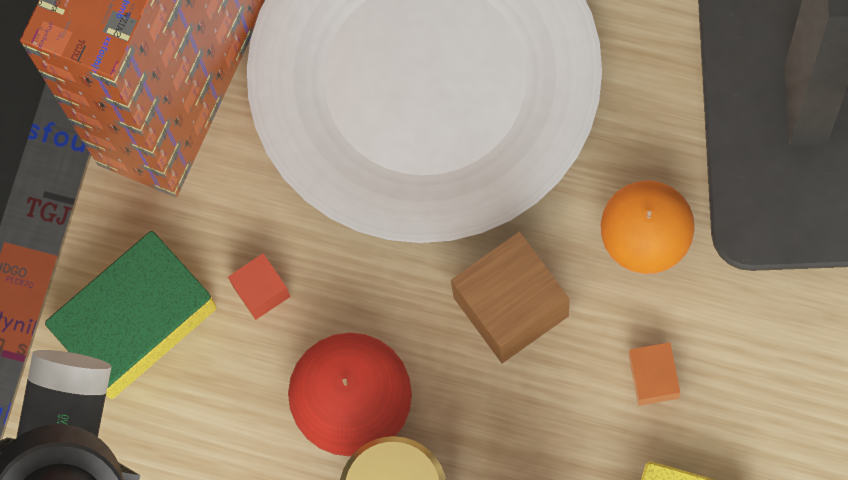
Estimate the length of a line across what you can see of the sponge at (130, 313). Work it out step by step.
True size: about 6.8 cm
Opposite edges: (98, 276), (165, 353)
Size in pixels = sqrt((165 - 98)^2 + (353 - 276)^2) = 102 px
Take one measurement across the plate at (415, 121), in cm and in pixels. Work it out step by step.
True size: about 22.6 cm
Opposite edges: (254, 121), (592, 121)
Size in pixels = 592 - 254 = 338 px
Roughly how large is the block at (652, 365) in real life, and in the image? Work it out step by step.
True size: about 3.7 cm
Opposite edges: (649, 346), (659, 401)
Size in pixels = sqrt((659 - 649)^2 + (401 - 346)^2) = 56 px
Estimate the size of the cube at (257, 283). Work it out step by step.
True size: about 3.4 cm
Opposite edges: (245, 265), (273, 307)
Size in pixels = sqrt((273 - 245)^2 + (307 - 265)^2) = 50 px
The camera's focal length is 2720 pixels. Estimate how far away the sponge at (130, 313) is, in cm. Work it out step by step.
Depth = focal length * true size / size in pixels = 2720 * 6.8 / 102 = 181.3 cm
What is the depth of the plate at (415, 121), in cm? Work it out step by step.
Depth = focal length * true size / size in pixels = 2720 * 22.6 / 338 = 181.9 cm
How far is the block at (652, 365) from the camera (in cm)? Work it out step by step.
Depth = focal length * true size / size in pixels = 2720 * 3.7 / 56 = 179.7 cm
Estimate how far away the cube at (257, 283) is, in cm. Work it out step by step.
Depth = focal length * true size / size in pixels = 2720 * 3.4 / 50 = 185.0 cm
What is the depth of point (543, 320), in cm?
175.1
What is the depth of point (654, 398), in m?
1.762
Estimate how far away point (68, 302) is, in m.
1.774
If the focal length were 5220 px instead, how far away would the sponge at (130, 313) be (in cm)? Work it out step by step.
Depth = focal length * true size / size in pixels = 5220 * 6.8 / 102 = 348.0 cm
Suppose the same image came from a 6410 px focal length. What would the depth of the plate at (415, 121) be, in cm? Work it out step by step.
Depth = focal length * true size / size in pixels = 6410 * 22.6 / 338 = 428.6 cm
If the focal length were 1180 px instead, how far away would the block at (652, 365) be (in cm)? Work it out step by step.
Depth = focal length * true size / size in pixels = 1180 * 3.7 / 56 = 78.0 cm
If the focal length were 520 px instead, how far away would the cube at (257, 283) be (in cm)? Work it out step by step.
Depth = focal length * true size / size in pixels = 520 * 3.4 / 50 = 35.4 cm
